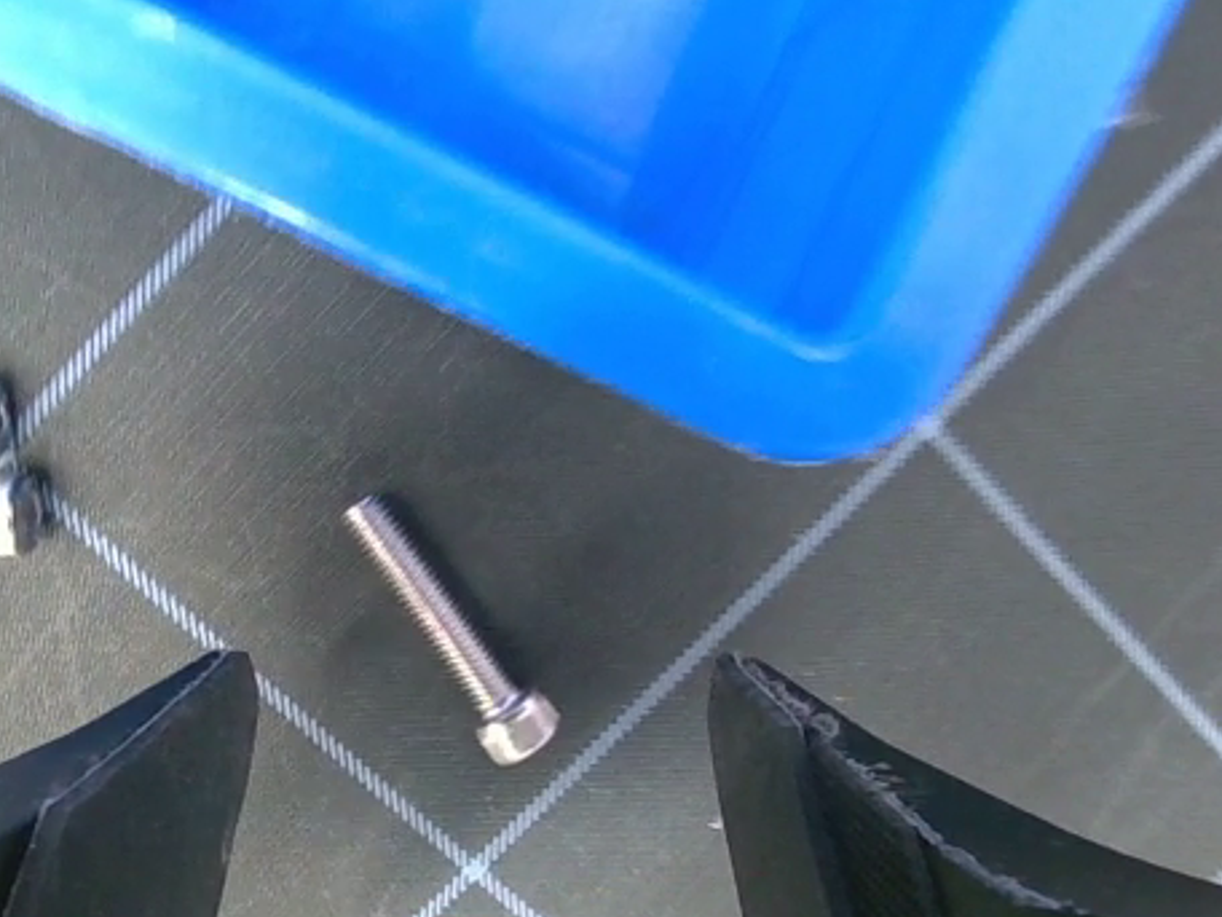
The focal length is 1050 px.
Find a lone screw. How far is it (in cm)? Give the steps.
Position in the image: (451, 628)
Opposite edges: (343, 516), (538, 751)
Apparent size = sqrt((538 - 343)**2 + (751 - 516)**2) = 305 px
True size ~ 5.1 cm
Depth = focal length * true size / apparent size = 1050 * 5.1 / 305 = 17.6 cm
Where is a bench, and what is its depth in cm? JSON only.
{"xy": [1137, 451], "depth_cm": 17.5}
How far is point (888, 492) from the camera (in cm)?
17.5
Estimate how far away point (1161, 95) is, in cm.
16.4
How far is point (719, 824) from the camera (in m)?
0.185
